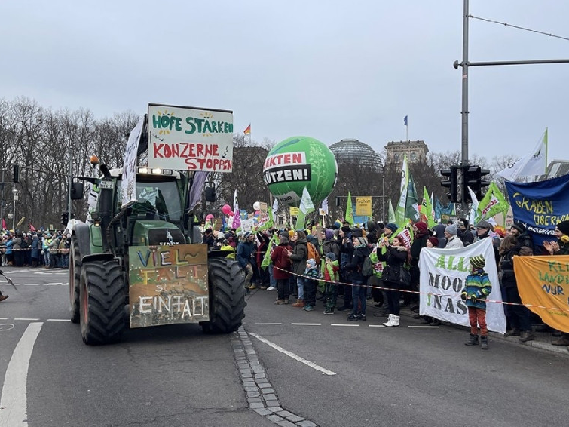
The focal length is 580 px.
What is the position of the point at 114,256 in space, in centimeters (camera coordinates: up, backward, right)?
(-73, -969, -286)

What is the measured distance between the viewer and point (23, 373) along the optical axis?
7187 mm

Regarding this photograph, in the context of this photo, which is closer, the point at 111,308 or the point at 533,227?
the point at 111,308

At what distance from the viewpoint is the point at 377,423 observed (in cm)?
527

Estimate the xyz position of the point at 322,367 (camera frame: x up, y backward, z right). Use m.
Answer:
(-1.98, -7.47, 0.49)

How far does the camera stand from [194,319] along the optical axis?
29.4 ft

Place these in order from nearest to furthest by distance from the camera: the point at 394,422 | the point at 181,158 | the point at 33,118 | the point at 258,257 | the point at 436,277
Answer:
the point at 394,422 → the point at 181,158 → the point at 436,277 → the point at 258,257 → the point at 33,118

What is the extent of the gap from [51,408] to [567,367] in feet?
21.2

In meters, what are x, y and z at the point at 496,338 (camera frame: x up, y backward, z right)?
(-2.13, -9.94, 3.62)

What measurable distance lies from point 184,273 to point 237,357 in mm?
1719

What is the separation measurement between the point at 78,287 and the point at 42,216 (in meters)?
48.2

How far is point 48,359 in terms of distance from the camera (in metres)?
7.97

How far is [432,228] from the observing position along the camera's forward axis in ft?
48.7

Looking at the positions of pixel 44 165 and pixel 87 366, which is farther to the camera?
pixel 44 165

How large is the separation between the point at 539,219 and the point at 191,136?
6225mm

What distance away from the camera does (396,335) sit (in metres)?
10.1

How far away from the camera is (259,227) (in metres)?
20.1

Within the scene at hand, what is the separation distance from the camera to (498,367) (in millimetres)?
7771

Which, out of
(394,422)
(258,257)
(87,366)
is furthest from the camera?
(258,257)

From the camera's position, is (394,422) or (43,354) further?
(43,354)

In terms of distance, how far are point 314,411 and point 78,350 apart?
14.5 feet

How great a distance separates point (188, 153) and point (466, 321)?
18.6 ft

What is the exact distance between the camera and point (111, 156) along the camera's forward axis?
177ft
